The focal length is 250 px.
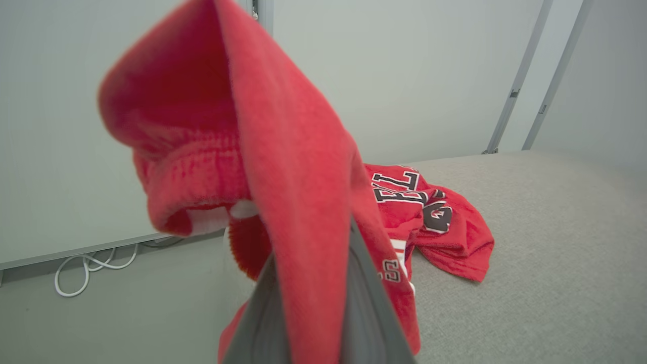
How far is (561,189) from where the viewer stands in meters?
0.463

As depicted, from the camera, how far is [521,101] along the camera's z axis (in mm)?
1044

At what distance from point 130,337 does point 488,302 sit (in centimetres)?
68.8

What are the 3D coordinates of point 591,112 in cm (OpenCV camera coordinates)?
(96.6, -24.3, 82.0)

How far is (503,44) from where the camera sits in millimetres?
901

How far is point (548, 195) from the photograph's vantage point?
1.430 feet

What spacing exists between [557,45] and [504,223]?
3.328 feet

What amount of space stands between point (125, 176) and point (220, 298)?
0.385 meters

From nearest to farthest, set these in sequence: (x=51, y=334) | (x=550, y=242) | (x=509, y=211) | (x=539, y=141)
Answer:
(x=550, y=242) < (x=509, y=211) < (x=51, y=334) < (x=539, y=141)

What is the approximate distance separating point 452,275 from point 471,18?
90.0 cm

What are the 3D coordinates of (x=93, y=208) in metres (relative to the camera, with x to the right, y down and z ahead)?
(-0.566, 0.069, 0.596)

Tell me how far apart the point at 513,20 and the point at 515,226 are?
936 millimetres

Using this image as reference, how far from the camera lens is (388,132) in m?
0.880

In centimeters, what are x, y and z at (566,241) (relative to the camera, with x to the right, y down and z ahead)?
(34.2, 8.5, 32.6)

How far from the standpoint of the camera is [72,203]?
57.0 cm

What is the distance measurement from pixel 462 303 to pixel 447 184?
0.836 feet

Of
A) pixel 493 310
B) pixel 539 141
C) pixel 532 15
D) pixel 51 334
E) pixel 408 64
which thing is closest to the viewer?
pixel 493 310

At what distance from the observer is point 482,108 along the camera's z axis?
1028mm

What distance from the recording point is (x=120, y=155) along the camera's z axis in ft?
1.871

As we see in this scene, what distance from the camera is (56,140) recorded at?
0.504m

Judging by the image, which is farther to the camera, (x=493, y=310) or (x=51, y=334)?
(x=51, y=334)

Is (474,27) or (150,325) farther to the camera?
(474,27)

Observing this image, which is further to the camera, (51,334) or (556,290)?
(51,334)
